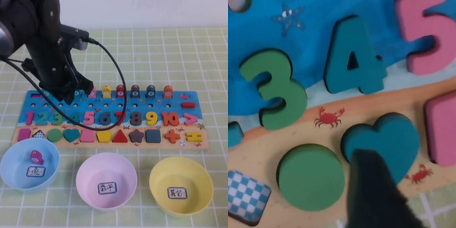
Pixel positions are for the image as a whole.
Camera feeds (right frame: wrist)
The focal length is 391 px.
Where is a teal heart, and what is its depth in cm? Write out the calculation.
Pixel: (392, 137)
Edge pixels: (351, 127), (416, 156)
Apparent span = √((416 − 351)² + (156 − 127)²) = 71 px
Real span ≈ 3.5 cm
Depth = focal length × real span ÷ apparent span = 391 × 3.5 ÷ 71 = 19.3 cm
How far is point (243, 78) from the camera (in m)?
0.19
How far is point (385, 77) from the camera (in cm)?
18.7
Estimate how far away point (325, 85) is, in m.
0.19
